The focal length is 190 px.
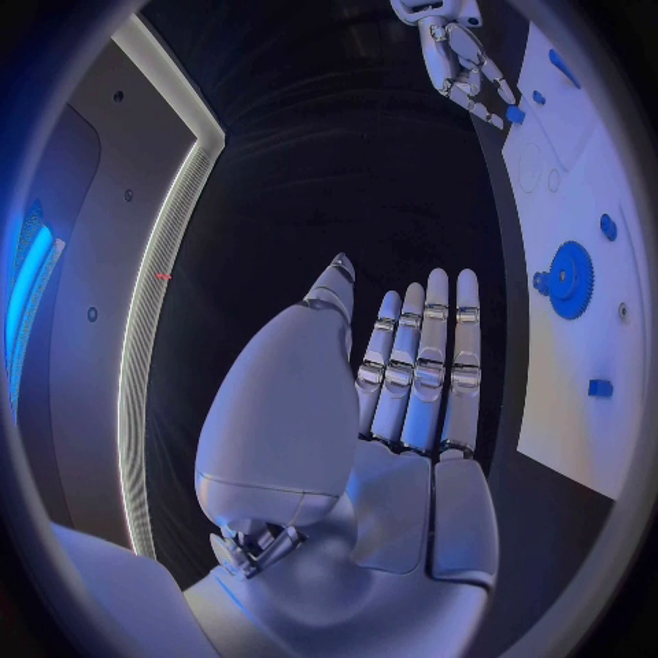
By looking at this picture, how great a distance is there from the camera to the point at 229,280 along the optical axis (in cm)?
77.4

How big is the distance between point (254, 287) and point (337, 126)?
0.797 metres

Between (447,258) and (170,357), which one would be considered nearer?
(447,258)

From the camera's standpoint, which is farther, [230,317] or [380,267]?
[230,317]

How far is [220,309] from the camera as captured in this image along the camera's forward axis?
0.763m

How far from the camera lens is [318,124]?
80.3 centimetres

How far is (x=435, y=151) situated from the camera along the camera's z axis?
60.2 cm

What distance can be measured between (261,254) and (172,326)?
0.711 metres

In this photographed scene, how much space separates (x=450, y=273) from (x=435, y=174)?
0.364 metres

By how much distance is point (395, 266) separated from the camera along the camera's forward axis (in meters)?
0.578

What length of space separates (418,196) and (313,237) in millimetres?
427

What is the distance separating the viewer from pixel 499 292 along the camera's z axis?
1.482 ft

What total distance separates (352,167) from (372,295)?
0.488 m

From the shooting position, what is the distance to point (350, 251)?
630 mm

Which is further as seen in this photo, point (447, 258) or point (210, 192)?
point (210, 192)

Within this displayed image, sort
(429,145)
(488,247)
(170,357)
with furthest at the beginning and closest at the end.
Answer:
(170,357) → (429,145) → (488,247)

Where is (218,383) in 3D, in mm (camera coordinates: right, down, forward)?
(-484, 184, 698)

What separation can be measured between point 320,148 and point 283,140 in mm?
300

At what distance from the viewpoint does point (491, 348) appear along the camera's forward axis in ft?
1.382

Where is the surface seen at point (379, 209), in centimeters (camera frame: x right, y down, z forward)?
(17.5, -35.9, 62.9)

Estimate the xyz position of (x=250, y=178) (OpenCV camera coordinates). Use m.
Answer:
(-0.468, -0.689, 0.874)

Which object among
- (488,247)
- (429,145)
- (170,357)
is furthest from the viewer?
(170,357)

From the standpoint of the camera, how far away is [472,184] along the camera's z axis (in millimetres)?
540
